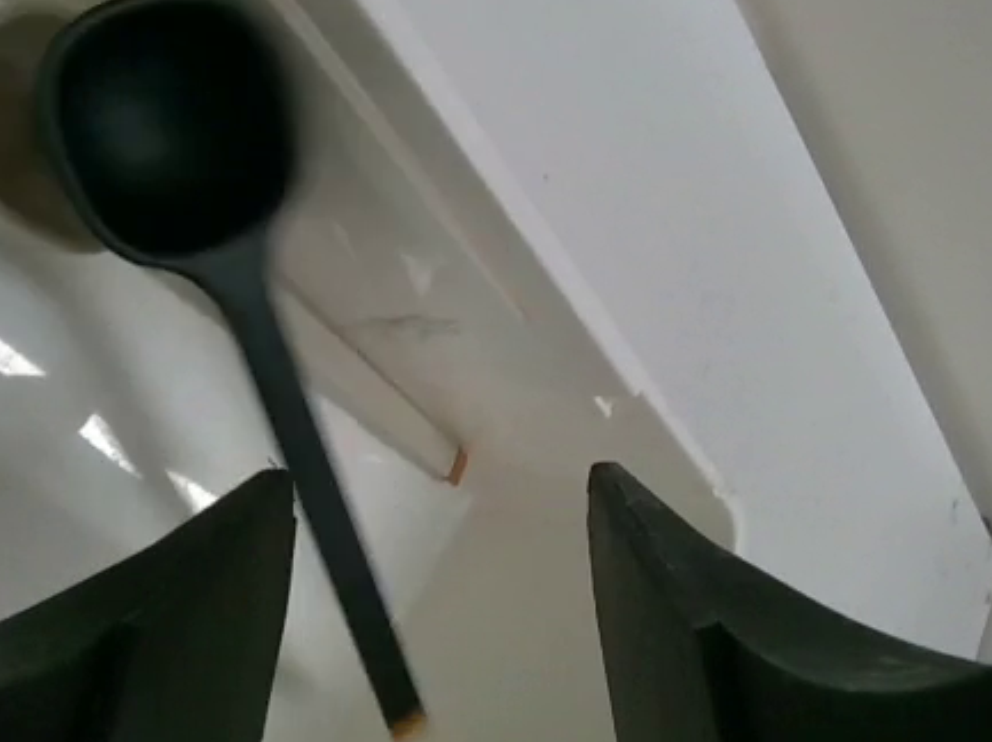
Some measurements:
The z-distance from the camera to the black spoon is 17cm.
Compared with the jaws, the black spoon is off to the left.
